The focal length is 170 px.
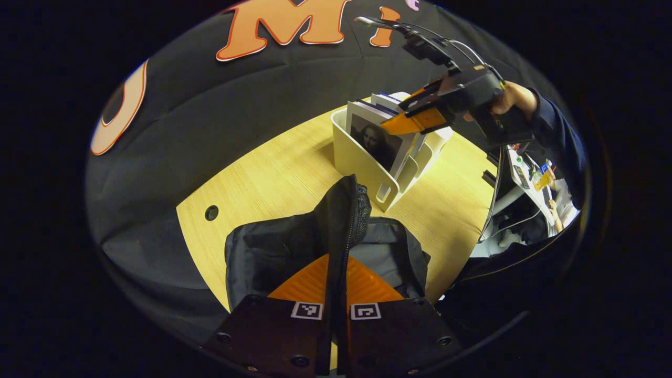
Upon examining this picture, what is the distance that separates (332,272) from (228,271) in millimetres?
296

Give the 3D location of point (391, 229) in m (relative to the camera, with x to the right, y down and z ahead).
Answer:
(0.121, 0.091, 0.341)

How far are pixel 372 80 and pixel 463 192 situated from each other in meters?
0.649

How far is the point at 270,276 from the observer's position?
0.902 feet

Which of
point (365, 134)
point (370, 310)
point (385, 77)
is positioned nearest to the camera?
point (370, 310)

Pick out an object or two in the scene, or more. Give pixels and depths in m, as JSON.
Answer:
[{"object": "schoolbag", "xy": [294, 247], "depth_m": 0.305}]

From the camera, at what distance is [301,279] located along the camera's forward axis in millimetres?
95

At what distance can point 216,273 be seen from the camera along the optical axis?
1.024 feet

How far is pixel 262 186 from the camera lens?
1.488ft

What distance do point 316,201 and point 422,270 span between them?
12.57 inches

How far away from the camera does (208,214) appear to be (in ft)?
1.319

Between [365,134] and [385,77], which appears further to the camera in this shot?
[385,77]

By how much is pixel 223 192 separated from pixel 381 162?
1.522 feet

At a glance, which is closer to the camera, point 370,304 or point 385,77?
point 370,304

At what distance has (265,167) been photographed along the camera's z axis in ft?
1.602

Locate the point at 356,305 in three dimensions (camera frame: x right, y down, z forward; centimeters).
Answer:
(1.0, 6.4, 6.5)

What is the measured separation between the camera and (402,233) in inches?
13.20

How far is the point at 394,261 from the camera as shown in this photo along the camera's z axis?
316 mm
